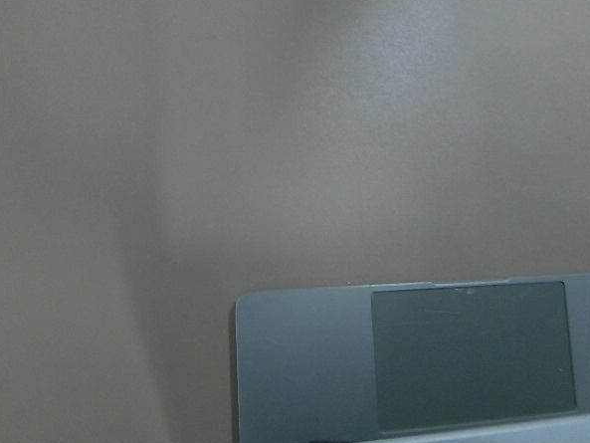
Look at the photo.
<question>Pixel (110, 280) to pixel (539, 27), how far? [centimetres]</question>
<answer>34.7</answer>
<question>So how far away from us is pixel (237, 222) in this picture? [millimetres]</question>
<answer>291</answer>
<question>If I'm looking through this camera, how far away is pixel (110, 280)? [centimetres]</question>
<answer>27.6</answer>
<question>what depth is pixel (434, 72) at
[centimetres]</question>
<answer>32.2</answer>
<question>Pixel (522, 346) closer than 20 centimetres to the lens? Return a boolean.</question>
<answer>false</answer>
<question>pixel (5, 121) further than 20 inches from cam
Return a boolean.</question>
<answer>false</answer>
